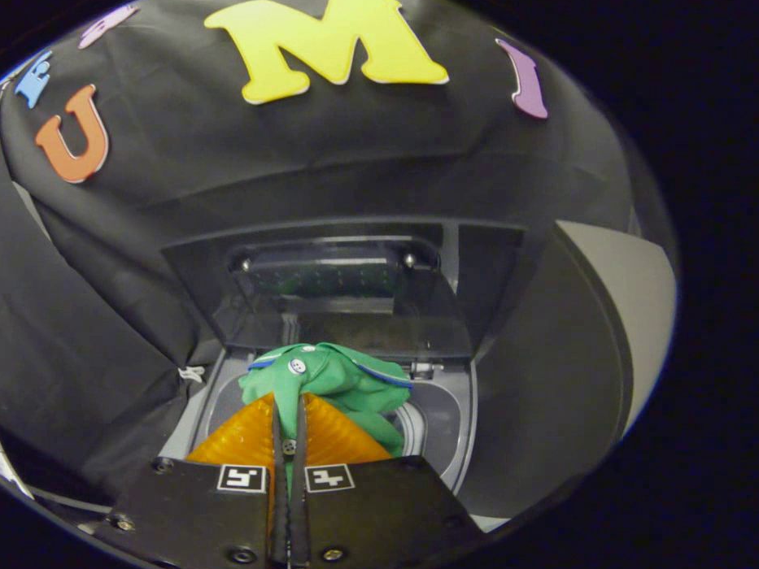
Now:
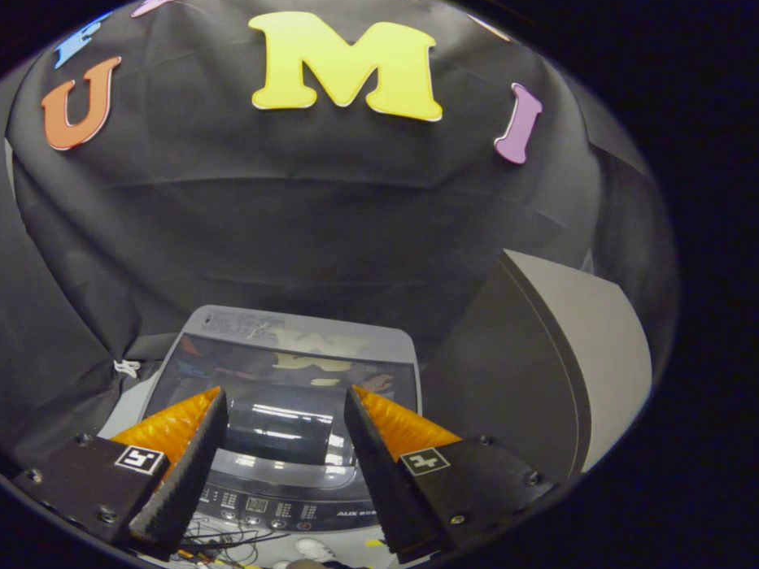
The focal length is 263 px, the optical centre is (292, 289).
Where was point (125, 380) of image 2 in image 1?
[191, 385]
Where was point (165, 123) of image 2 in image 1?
[168, 138]
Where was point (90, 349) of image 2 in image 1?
[153, 362]
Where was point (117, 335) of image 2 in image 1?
[178, 344]
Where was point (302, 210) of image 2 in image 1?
[334, 199]
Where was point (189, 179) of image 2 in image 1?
[210, 187]
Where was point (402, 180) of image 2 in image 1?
[430, 151]
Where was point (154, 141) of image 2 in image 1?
[164, 157]
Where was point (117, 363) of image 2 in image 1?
[182, 371]
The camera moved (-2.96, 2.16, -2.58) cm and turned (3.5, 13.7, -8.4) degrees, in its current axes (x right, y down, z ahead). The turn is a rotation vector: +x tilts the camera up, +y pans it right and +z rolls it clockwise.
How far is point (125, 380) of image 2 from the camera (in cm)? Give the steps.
In image 1: (191, 385)
Lens distortion: too large to triangulate
Depth ~ 84.4 cm
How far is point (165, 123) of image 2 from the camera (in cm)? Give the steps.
In image 1: (168, 138)
Lens distortion: too large to triangulate
Depth ~ 38.5 cm
